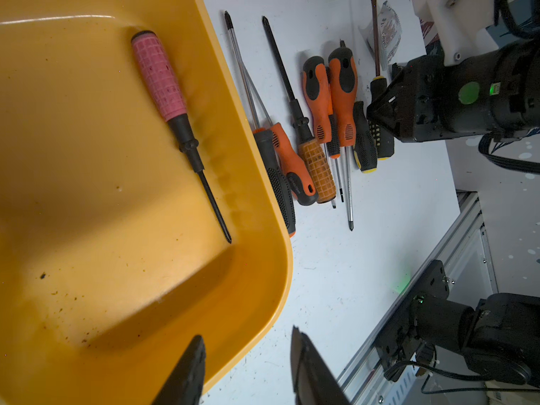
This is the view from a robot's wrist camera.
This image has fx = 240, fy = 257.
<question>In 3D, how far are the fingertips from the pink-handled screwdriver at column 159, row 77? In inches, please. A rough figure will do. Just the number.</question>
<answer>7</answer>
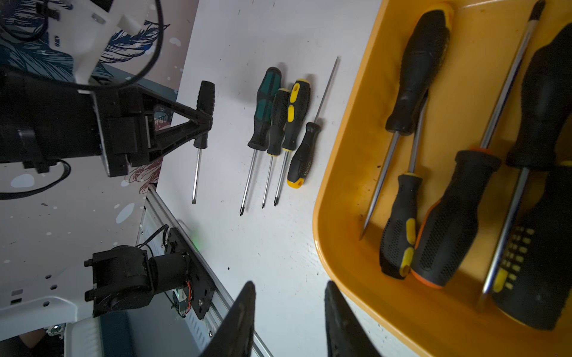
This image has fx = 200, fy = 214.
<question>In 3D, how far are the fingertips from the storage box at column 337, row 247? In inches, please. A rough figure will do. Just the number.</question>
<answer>4</answer>
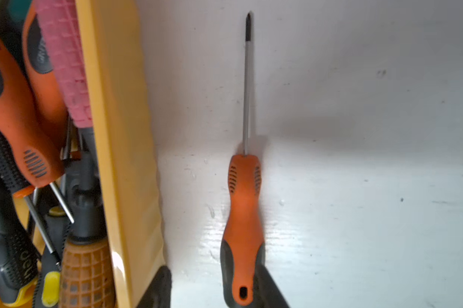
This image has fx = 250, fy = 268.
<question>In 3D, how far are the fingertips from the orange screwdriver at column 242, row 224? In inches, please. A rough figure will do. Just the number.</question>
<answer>2</answer>
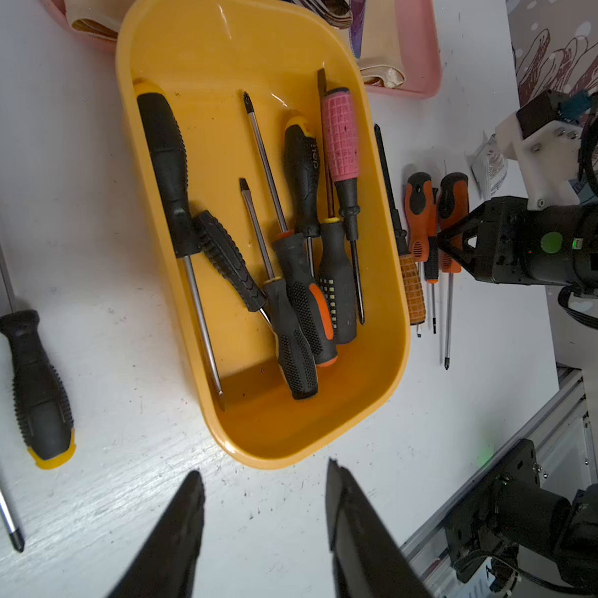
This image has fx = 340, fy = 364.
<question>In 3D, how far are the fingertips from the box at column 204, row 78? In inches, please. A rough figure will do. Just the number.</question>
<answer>9</answer>
